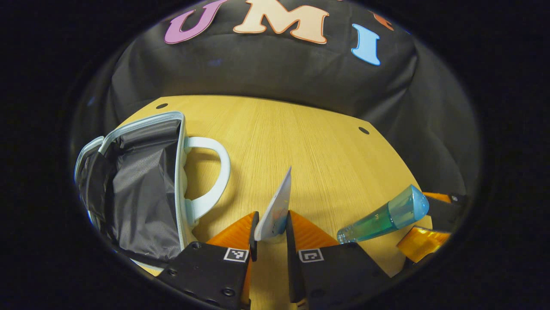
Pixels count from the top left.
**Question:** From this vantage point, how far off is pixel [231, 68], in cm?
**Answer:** 40.1

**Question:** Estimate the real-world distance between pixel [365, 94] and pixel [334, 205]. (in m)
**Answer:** 0.560

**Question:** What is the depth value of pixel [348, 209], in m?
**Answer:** 0.194

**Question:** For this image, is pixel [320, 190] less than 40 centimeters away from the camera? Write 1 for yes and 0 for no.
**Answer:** 1

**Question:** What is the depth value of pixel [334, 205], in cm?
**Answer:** 20.1

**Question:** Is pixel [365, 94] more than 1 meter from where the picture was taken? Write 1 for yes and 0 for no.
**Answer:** 0

